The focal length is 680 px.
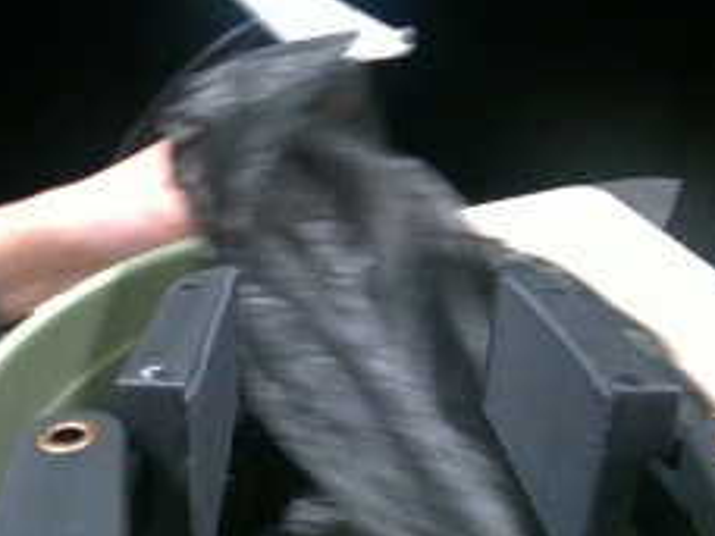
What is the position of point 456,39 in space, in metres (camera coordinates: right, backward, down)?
(0.178, -1.271, -0.420)

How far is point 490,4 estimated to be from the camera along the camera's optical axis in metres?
1.256

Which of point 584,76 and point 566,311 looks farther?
point 584,76

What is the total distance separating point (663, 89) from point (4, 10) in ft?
4.260

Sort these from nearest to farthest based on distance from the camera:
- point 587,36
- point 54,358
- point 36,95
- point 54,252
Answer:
point 54,358 < point 54,252 < point 36,95 < point 587,36

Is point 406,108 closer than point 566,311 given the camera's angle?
No

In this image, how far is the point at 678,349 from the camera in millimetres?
506

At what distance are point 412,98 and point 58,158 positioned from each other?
2.151ft

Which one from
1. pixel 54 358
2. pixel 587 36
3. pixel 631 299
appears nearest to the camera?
pixel 54 358

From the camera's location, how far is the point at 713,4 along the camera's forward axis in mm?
1433

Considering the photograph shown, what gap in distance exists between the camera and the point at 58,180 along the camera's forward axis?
1.155m

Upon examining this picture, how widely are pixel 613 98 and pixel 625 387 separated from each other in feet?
5.069

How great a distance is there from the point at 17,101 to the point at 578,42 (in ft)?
3.418

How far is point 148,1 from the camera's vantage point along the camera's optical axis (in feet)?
3.441

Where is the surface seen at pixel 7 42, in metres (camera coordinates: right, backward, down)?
(-0.542, -1.009, -0.350)

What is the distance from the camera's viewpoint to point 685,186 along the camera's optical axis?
1.631 m

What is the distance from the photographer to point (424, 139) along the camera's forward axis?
4.498 feet

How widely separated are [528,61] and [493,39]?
3.83 inches

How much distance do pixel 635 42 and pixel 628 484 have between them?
152.2 cm

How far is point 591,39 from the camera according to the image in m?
1.377

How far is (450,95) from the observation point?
1336 millimetres

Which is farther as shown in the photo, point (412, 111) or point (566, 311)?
point (412, 111)

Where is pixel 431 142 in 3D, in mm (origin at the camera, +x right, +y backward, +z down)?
(143, -1380, -250)
